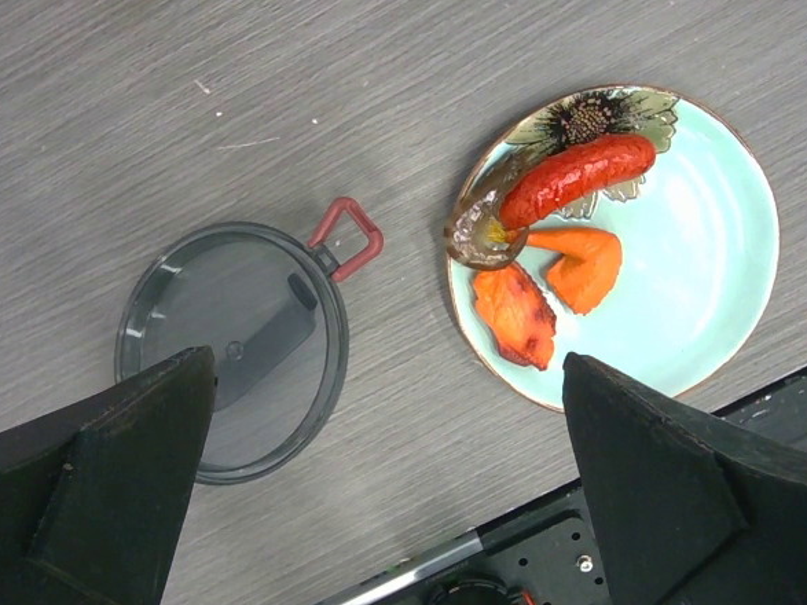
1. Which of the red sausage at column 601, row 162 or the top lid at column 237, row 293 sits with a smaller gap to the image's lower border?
the top lid
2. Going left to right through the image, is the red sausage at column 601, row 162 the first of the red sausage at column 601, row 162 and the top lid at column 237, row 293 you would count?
no
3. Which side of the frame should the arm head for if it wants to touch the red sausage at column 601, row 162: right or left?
right
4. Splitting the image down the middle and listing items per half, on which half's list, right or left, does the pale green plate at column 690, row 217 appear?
right
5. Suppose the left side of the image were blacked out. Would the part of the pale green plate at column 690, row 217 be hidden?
no
